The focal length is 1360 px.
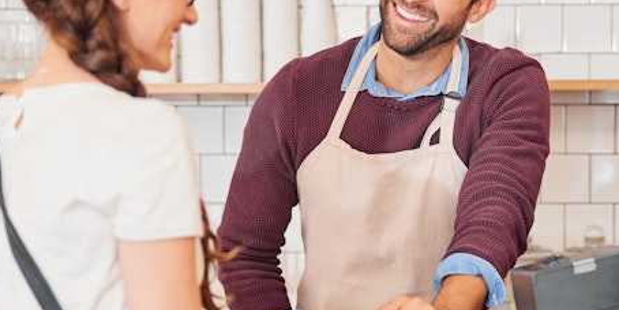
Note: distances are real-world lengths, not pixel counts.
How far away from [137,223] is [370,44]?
1269 mm

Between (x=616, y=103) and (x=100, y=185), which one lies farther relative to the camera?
(x=616, y=103)

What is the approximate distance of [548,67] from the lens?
388 centimetres

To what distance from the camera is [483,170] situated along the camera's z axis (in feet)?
7.46

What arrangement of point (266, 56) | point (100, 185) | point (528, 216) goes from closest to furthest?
point (100, 185)
point (528, 216)
point (266, 56)

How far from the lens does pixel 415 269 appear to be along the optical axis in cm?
248

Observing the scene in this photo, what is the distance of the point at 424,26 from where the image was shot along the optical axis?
2.43 m

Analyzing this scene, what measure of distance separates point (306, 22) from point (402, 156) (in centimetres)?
137

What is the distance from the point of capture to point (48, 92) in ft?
4.67

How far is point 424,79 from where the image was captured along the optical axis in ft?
8.27

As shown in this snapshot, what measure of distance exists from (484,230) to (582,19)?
1.88 meters

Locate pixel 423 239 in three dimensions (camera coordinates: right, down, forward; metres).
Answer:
(0.21, 0.15, 2.48)

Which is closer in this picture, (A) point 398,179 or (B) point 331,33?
(A) point 398,179

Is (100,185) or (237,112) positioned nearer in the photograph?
(100,185)

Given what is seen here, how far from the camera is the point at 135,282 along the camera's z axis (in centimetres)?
139

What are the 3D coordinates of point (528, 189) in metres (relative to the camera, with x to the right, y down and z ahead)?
(0.37, 0.06, 2.28)

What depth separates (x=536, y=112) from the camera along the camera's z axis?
2.39 meters

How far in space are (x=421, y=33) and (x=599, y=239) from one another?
155cm

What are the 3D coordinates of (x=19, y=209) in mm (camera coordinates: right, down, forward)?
(-294, 55, 1400)

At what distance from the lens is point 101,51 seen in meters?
1.44

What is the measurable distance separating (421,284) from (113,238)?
1169mm

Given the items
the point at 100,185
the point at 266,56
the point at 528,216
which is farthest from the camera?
the point at 266,56

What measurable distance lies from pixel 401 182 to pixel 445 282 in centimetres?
41
